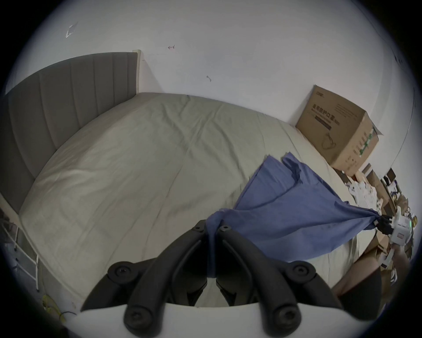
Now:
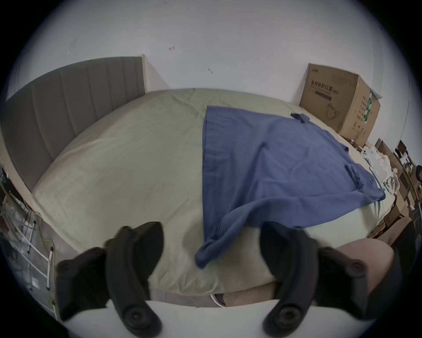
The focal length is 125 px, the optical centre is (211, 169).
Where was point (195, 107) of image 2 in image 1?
[184, 133]
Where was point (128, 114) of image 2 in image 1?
[111, 132]
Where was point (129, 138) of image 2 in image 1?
[107, 182]
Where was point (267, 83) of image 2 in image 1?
[267, 99]
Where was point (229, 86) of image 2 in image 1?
[226, 97]
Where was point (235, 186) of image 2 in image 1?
hidden
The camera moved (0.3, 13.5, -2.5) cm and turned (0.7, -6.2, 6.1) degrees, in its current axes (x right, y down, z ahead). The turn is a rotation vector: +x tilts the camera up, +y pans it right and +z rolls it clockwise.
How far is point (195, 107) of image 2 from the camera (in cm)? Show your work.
Same point in image 1: (184, 133)
Lens distortion: too large to triangulate
Estimated depth ≈ 45.8 cm
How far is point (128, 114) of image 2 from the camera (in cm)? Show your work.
Same point in image 1: (111, 132)
Lens distortion: too large to triangulate
Estimated depth ≈ 41.8 cm
